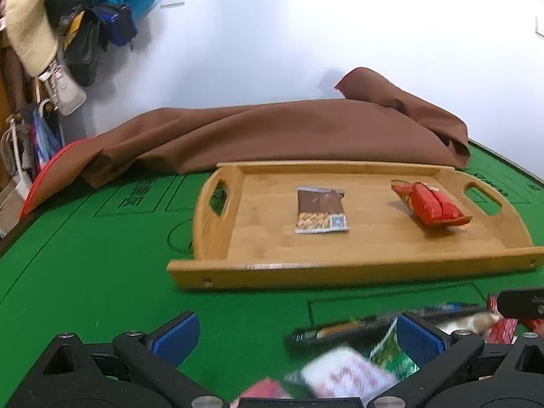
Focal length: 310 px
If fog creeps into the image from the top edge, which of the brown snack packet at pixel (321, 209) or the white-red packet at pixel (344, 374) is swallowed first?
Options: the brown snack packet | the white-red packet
the brown snack packet
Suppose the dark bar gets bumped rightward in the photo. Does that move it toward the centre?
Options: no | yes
no
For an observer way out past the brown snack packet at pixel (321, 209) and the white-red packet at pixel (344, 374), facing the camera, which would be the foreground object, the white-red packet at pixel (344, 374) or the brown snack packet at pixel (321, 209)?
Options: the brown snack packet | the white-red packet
the brown snack packet
